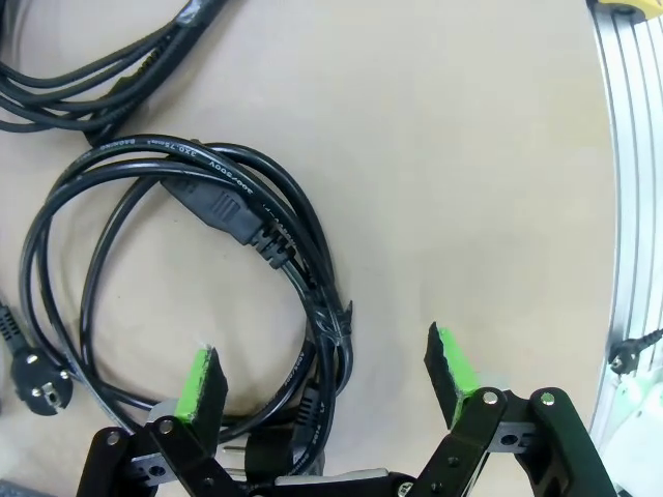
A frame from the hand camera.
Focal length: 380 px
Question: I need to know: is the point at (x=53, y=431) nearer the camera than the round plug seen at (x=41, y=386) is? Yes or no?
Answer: no

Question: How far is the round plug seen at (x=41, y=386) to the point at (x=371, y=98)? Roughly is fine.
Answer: about 215 mm

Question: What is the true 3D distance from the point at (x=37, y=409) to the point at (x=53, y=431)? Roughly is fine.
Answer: about 60 mm

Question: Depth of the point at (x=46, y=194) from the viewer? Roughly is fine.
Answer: about 151 mm

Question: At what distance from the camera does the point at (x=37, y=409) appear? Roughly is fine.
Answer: about 146 mm

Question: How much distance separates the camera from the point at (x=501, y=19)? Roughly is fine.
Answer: about 136 mm

